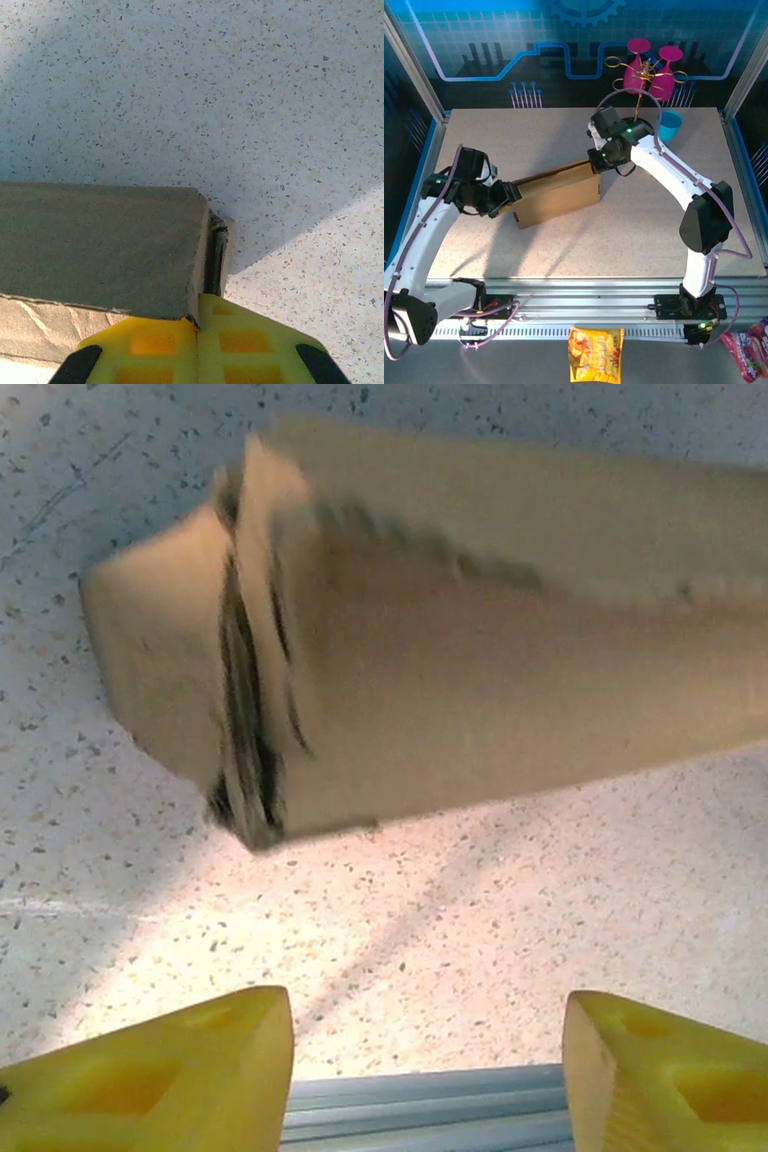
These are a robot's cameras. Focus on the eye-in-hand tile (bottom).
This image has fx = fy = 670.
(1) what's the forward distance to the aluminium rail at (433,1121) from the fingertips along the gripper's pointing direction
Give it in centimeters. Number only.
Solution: 18.2
